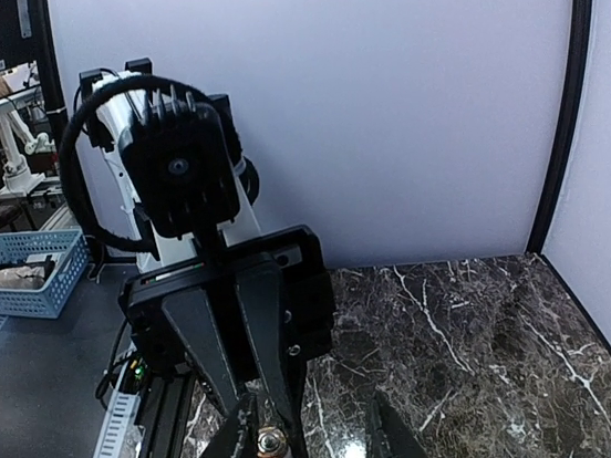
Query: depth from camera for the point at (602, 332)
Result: 21.8 in
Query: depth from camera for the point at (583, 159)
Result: 24.3 in
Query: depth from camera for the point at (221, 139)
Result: 5.0 in
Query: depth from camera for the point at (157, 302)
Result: 6.0 in
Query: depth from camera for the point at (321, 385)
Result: 20.6 in
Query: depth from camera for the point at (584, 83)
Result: 22.6 in
